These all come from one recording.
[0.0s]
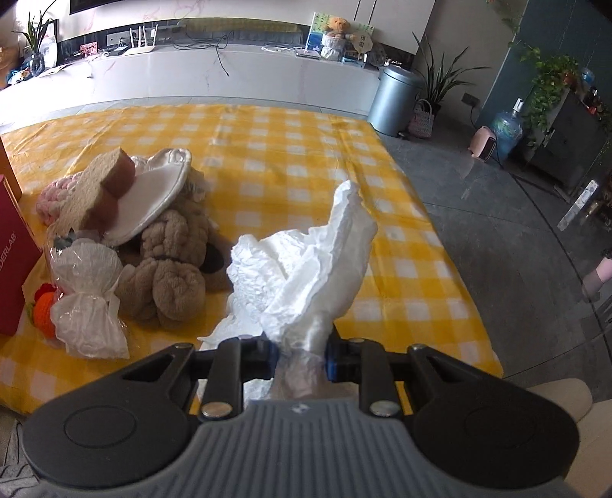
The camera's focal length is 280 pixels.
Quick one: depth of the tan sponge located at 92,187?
22.7 cm
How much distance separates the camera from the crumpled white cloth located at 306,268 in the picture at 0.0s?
11.6 cm
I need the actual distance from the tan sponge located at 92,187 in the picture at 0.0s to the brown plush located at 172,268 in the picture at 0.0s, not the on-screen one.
13.5 cm
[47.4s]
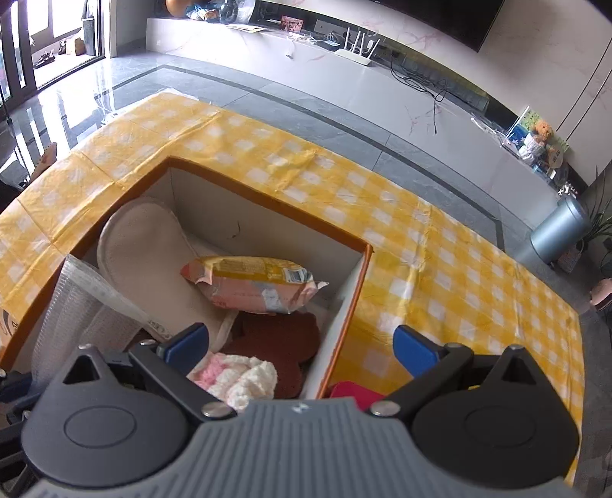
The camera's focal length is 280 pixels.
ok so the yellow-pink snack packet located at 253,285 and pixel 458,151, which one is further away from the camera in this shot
pixel 458,151
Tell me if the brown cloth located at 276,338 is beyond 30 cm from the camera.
nope
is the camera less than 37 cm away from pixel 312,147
nope
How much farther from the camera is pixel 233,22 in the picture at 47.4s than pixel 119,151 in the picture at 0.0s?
111.0 cm
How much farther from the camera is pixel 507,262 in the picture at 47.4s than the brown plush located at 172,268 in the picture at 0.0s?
25.1 cm
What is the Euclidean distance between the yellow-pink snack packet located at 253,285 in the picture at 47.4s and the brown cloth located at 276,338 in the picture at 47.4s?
5.6 cm
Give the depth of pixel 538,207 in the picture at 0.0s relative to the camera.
156.5 cm
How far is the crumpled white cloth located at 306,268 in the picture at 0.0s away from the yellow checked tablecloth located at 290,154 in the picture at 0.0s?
35.8 cm
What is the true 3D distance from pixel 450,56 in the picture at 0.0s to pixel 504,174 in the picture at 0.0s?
97.3 cm
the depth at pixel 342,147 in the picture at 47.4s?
126.0 cm
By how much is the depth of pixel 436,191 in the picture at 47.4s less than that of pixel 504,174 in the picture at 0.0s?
44.8 cm
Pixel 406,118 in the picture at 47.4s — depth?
136.5 cm
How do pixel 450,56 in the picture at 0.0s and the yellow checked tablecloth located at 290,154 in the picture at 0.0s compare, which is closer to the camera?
the yellow checked tablecloth located at 290,154 in the picture at 0.0s
